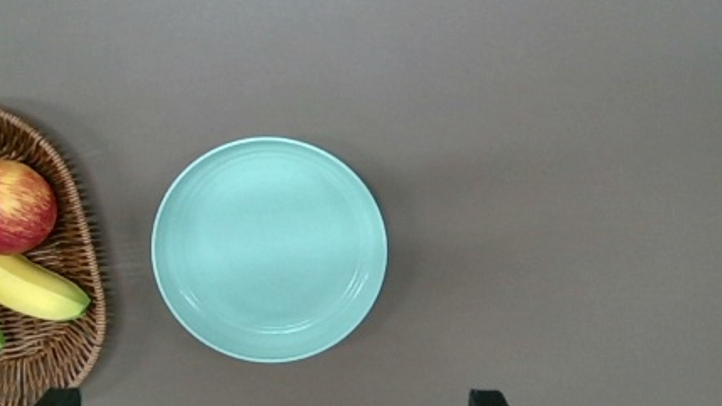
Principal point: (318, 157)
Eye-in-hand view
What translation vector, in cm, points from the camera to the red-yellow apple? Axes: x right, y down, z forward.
(-24.1, 3.9, 49.8)
